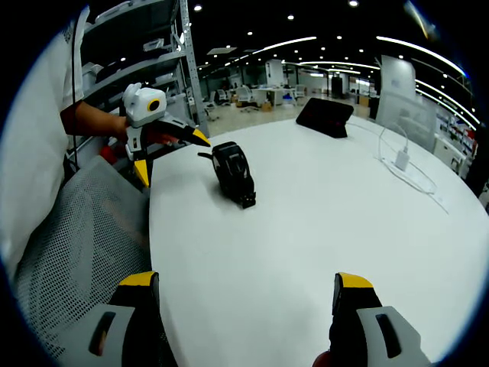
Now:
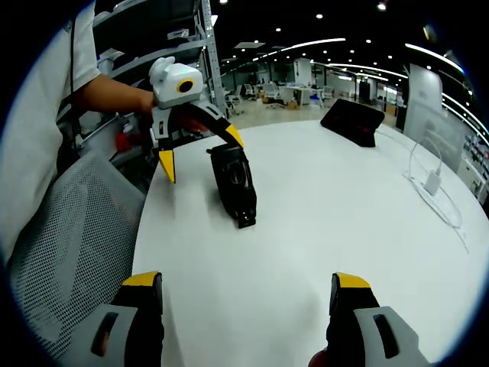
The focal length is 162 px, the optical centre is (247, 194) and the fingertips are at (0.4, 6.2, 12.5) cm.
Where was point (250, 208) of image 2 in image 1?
[250, 191]
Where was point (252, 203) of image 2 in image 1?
[251, 188]
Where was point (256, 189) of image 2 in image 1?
[252, 177]
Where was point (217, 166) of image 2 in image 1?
[220, 160]
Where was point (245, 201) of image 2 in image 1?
[245, 187]
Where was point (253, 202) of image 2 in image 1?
[251, 187]
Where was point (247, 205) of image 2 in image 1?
[247, 189]
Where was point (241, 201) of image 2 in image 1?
[242, 186]
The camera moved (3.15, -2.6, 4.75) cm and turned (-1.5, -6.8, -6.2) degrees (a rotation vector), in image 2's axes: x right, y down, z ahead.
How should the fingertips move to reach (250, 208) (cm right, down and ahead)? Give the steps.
In image 1: (250, 191)
Lens distortion: small
Corrected for the turn = (250, 191) rotated by (1.5, 6.8, 6.2) degrees = (270, 188)
Parallax in x = 270 - 250 = 20 px
Pixels from centre = 270 - 247 = 23 px
Depth = (focal length * move right - pixels from centre * move ahead) / parallax = (162 * 3.15 - 23 * 4.75) / 20 = (510.3 - 109.25) / 20 = 401.05 / 20 = 20.1 cm
Right of the camera = (x - centre x) * depth / focal length = (250 - 247) * 20.1 / 162 = 0.4 cm
Down from the camera = (y - centre y) * depth / focal length = (208 - 194) * 20.1 / 162 = 1.7 cm
Offset = (right, down, depth) - fingertips = (0.4, 1.7, 20.1) - (0.4, 6.2, 12.5) = (0.0, -4.5, 7.6) cm
Would closing now pinch that exact spot? no
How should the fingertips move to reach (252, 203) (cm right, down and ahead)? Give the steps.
In image 1: (251, 188)
Lens distortion: small
Corrected for the turn = (251, 188) rotated by (1.5, 6.8, 6.2) degrees = (271, 185)
Parallax in x = 271 - 252 = 19 px
Pixels from centre = 271 - 247 = 24 px
Depth = (focal length * move right - pixels from centre * move ahead) / parallax = (162 * 3.15 - 24 * 4.75) / 19 = (510.3 - 114) / 19 = 396.3 / 19 = 20.9 cm
Right of the camera = (x - centre x) * depth / focal length = (252 - 247) * 20.9 / 162 = 0.6 cm
Down from the camera = (y - centre y) * depth / focal length = (203 - 194) * 20.9 / 162 = 1.2 cm
Offset = (right, down, depth) - fingertips = (0.6, 1.2, 20.9) - (0.4, 6.2, 12.5) = (0.2, -5.0, 8.4) cm
Would closing now pinch that exact spot? no
